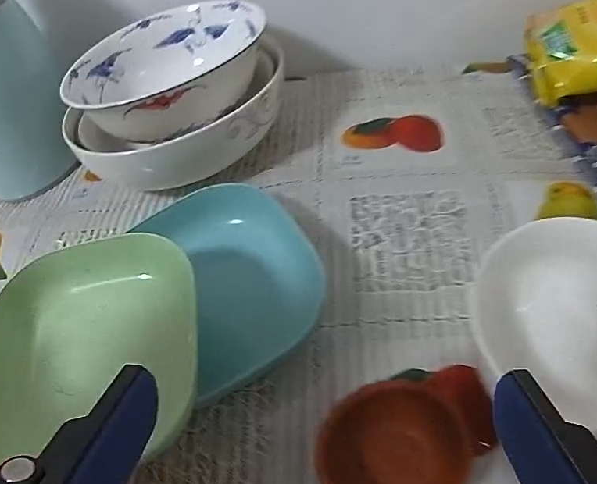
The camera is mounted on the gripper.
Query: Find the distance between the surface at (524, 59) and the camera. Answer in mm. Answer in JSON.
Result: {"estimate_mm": 413}
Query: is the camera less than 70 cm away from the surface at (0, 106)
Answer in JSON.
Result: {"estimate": true}
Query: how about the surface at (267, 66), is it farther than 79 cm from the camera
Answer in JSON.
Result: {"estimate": false}
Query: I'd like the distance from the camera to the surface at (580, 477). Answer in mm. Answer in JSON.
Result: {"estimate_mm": 66}
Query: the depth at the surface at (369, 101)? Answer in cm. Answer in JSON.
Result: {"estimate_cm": 42.4}
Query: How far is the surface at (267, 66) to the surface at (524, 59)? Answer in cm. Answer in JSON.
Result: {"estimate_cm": 25.3}
